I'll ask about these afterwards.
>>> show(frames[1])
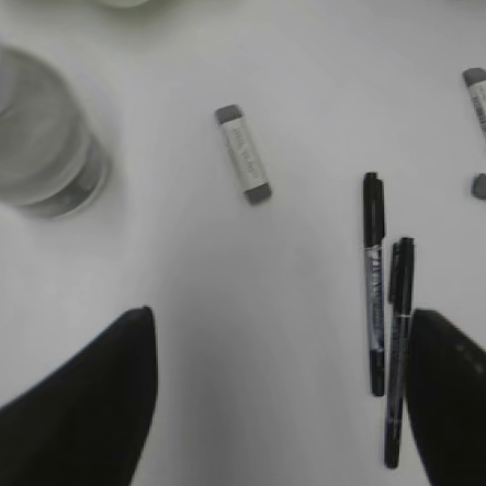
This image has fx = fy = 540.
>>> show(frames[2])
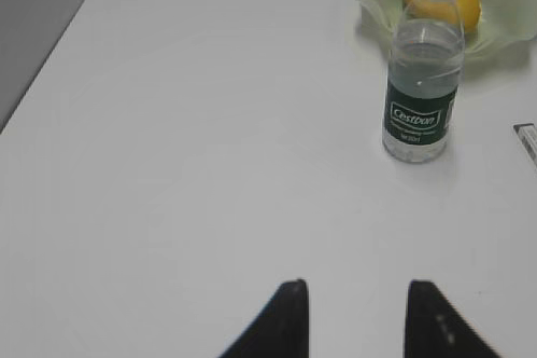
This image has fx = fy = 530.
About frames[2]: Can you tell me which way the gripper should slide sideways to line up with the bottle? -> right
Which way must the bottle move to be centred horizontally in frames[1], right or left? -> right
